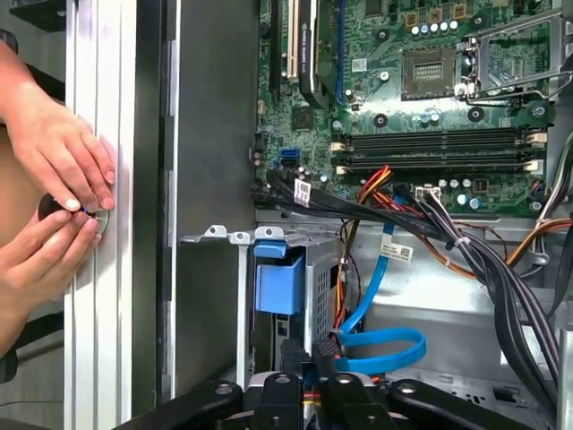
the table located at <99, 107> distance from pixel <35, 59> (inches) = 63.9
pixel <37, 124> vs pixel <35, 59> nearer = pixel <37, 124>
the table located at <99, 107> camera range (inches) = 17.7
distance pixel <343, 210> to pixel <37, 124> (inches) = 15.2
